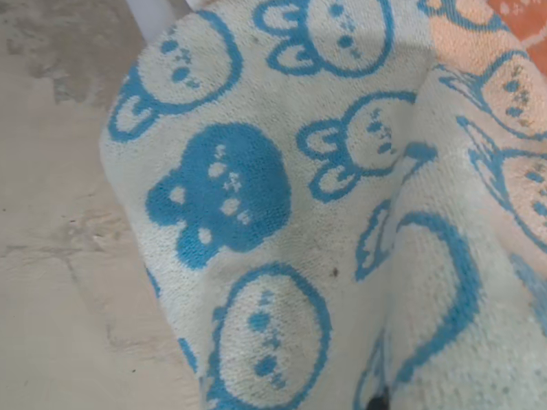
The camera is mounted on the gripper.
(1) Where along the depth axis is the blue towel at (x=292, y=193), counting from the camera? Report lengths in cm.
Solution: 17.8 centimetres
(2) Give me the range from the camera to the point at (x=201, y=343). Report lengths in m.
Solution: 0.165 metres
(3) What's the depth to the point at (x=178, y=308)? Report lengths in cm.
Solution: 17.8 centimetres
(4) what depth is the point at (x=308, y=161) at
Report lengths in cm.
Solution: 18.2 centimetres
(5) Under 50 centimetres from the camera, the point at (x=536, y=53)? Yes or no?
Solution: yes
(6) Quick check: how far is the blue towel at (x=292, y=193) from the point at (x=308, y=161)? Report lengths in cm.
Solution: 1.4 centimetres
